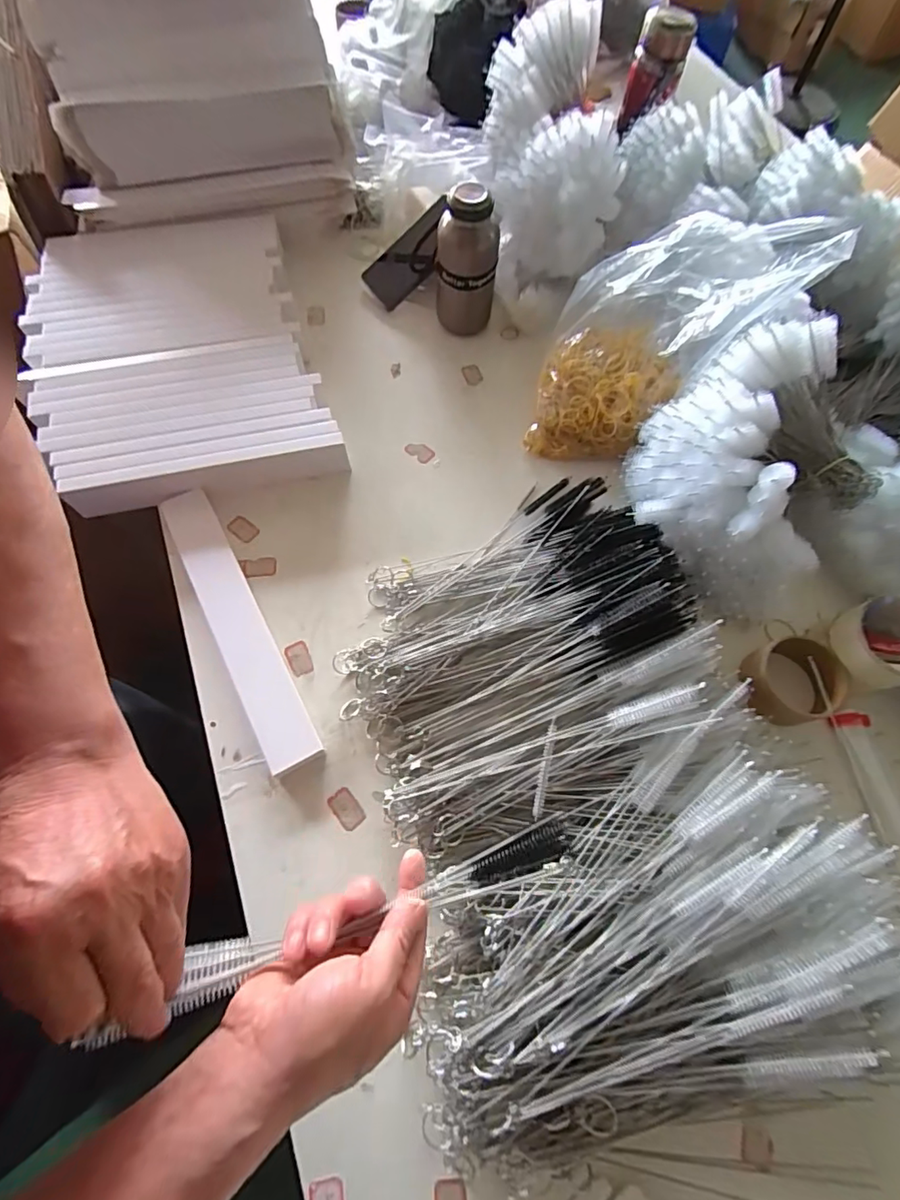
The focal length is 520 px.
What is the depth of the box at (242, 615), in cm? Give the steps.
Opposite edges: (178, 495), (300, 767)
Real size ≈ 31.3 cm
Size in the image = √((300 - 178)² + (767 - 495)²) = 298 px
Depth = focal length × real size / size in the image = 520 × 31.3 / 298 = 54.6 cm
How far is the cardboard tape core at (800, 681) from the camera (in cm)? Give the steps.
Opposite edges: (740, 677), (848, 677)
Real size ≈ 10.7 cm
Size in the image = 848 - 740 = 108 px
Depth = focal length × real size / size in the image = 520 × 10.7 / 108 = 51.5 cm
